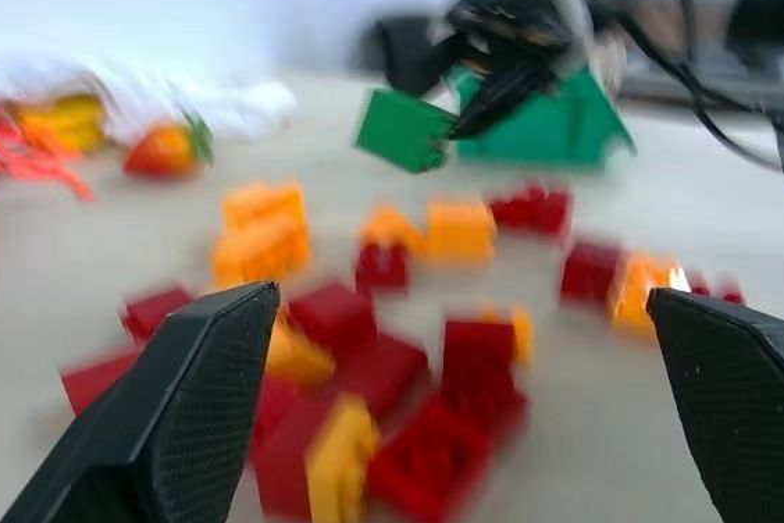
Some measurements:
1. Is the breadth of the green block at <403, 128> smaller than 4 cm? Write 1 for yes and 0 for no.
0
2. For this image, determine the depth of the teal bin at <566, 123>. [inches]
Looking through the camera, the teal bin at <566, 123> is about 21.4 in away.
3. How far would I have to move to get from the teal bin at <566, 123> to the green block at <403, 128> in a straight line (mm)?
The Euclidean distance from the teal bin at <566, 123> to the green block at <403, 128> measures 264 mm.
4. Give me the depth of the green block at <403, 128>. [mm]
The green block at <403, 128> lies at roughly 336 mm from the camera.
